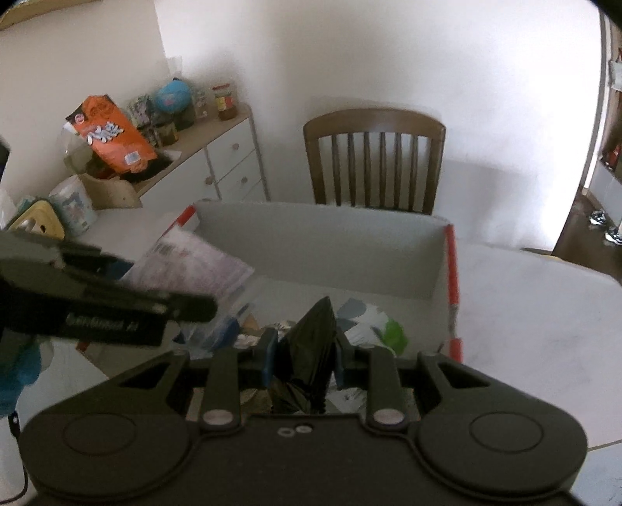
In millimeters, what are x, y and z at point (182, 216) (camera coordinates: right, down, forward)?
(-137, -56, 299)

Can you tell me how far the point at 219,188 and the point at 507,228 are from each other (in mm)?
1101

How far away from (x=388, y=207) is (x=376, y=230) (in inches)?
32.07

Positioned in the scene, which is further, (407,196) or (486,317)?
(407,196)

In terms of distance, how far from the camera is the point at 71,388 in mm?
261

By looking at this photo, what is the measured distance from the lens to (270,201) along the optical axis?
49.19 inches

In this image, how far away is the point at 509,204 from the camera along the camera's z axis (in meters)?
0.89

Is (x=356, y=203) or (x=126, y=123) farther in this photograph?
(x=356, y=203)

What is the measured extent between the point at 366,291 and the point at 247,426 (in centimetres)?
28.2

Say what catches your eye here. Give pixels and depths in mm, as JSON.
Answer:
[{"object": "black pouch", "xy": [311, 350], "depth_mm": 112}]

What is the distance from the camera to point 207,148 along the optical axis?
0.78 meters

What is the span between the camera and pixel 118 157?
21.81 inches

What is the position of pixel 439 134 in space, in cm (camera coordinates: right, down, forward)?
(41.9, -40.9, 76.4)

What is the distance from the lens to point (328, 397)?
19.5 centimetres

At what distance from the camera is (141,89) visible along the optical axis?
2.661 feet

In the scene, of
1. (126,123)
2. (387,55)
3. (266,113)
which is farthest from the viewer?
(266,113)

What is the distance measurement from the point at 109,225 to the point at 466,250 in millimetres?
691

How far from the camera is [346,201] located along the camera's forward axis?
40.89 inches
